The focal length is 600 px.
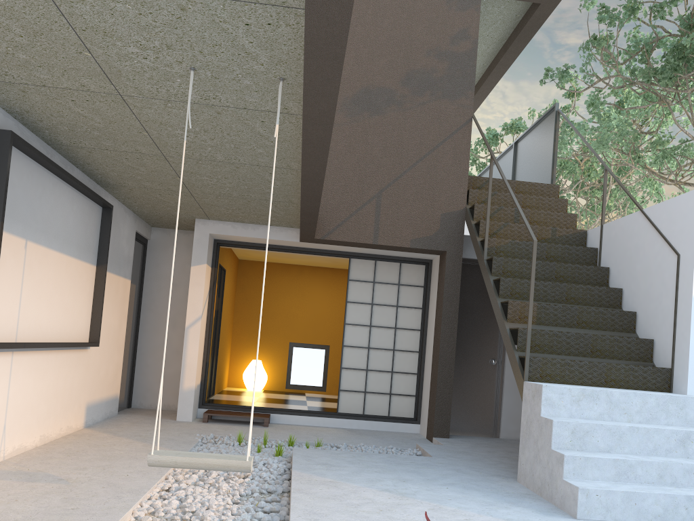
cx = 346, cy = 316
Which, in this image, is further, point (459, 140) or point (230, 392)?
point (230, 392)

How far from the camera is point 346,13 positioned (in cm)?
199

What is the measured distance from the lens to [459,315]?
681cm

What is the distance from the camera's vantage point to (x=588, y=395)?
13.4 feet

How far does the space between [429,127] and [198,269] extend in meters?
2.92

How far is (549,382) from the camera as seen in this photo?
442 cm

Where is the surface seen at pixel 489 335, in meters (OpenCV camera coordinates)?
(1.63, 0.21, 6.83)

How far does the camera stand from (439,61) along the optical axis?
21.2 feet

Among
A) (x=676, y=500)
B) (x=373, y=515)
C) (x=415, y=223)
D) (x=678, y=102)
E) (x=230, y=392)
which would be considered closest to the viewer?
(x=373, y=515)

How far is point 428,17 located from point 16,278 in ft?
16.4

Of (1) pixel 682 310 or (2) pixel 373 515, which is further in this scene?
(1) pixel 682 310

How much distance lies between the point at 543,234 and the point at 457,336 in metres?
1.50

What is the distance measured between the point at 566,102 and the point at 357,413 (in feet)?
50.0

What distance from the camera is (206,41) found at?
2.55 m

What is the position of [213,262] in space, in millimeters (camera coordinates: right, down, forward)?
(-1533, -621, 6854)

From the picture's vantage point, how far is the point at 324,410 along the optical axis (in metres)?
7.40

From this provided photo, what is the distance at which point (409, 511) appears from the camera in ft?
10.8

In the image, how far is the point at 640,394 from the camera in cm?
412

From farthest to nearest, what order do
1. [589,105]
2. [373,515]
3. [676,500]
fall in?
[589,105], [676,500], [373,515]

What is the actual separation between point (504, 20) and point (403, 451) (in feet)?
18.5

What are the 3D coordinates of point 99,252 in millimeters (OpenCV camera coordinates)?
(-2222, -585, 5382)

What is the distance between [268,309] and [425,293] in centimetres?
337
